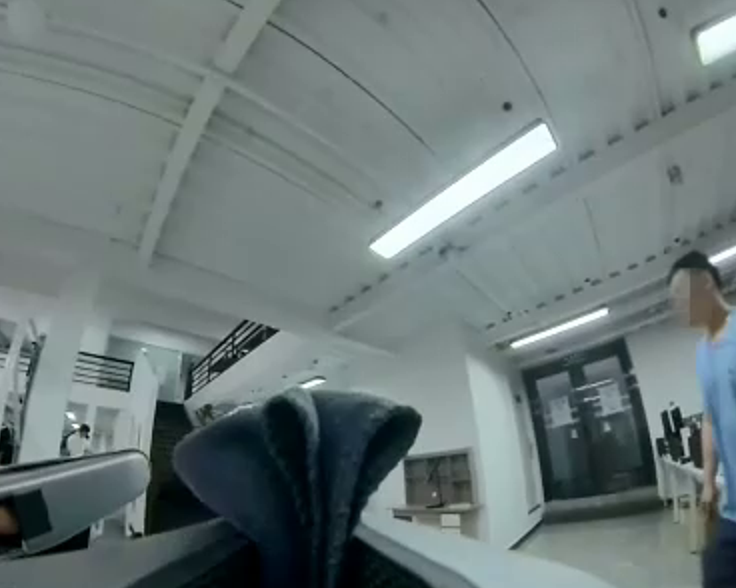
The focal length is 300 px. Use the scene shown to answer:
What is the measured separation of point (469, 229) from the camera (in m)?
2.529

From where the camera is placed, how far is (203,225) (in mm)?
2129

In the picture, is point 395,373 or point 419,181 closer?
point 419,181

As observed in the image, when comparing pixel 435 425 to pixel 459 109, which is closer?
pixel 459 109

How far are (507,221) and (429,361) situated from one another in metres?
2.110

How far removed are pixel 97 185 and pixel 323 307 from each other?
2.410 m

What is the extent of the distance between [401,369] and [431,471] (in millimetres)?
1423

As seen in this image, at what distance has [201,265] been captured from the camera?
2482mm

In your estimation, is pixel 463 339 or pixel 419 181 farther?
pixel 463 339

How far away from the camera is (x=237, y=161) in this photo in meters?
1.775

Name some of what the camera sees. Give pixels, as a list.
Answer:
- cloth (303,461)

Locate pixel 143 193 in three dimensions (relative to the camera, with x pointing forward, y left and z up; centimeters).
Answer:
(175.5, 150.6, 78.8)

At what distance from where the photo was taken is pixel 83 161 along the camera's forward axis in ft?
4.620

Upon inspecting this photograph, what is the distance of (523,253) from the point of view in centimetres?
292.7

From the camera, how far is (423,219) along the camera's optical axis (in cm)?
183.6

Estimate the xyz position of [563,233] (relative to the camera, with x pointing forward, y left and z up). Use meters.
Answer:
(2.705, -1.802, 0.617)

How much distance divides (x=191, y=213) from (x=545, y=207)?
2541mm

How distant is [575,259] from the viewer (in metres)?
3.056
